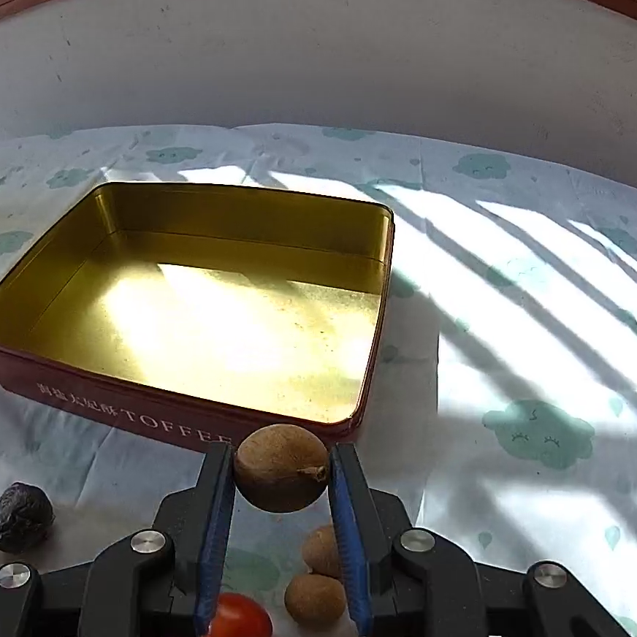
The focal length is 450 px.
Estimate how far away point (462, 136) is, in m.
0.56
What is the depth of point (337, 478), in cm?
10.6
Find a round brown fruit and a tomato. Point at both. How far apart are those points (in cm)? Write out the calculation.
Round brown fruit: pixel (283, 467), depth ≈ 11.0 cm
Tomato: pixel (237, 627), depth ≈ 14.5 cm
Gap in the image plane ≈ 7.9 cm
Depth gap = 14.5 − 11.0 = 3.5 cm
Total distance = √(gap in the image plane² + depth gap²) = √(7.9² + 3.5²) = 8.6 cm
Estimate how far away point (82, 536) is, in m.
0.20
